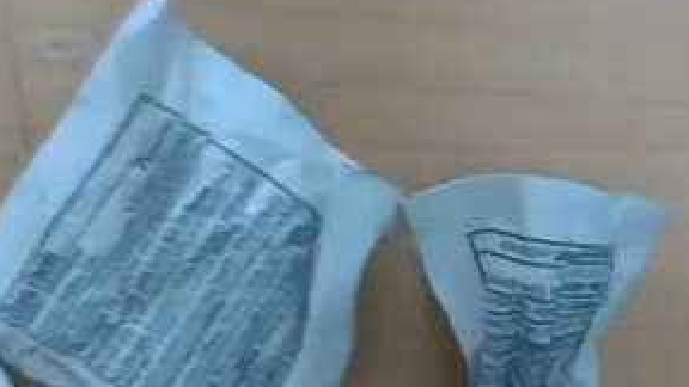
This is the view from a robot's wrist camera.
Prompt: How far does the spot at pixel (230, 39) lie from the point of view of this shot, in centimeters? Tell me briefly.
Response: Roughly 9.8 cm from the viewpoint.

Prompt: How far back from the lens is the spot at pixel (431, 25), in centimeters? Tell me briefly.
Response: 10.0 cm, roughly.

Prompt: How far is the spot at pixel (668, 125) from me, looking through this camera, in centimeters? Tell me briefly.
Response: Somewhere near 10.4 cm.

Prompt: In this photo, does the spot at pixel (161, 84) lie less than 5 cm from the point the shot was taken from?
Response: No.

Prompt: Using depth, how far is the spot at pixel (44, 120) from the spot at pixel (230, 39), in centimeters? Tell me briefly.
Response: roughly 2.4 cm

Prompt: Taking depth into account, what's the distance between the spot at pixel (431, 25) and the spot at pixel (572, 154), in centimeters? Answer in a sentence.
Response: They're about 2.5 cm apart.

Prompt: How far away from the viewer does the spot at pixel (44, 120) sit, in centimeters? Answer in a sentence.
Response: That's 9.8 cm.

